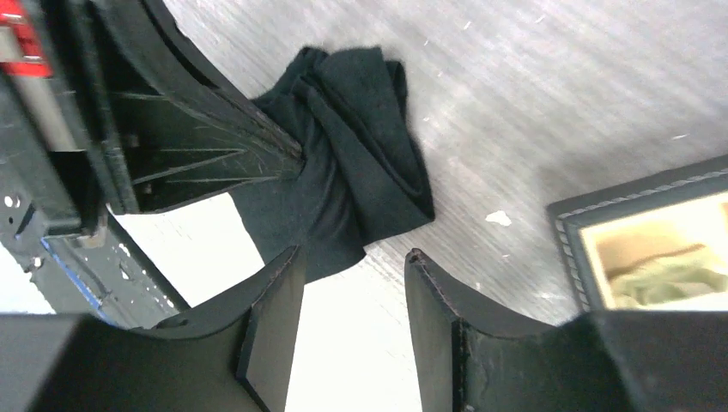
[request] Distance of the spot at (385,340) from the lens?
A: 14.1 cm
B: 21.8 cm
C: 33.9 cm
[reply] B
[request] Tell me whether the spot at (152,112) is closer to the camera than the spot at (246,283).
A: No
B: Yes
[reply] A
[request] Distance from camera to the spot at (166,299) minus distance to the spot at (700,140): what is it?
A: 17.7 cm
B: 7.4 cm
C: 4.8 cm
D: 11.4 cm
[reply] D
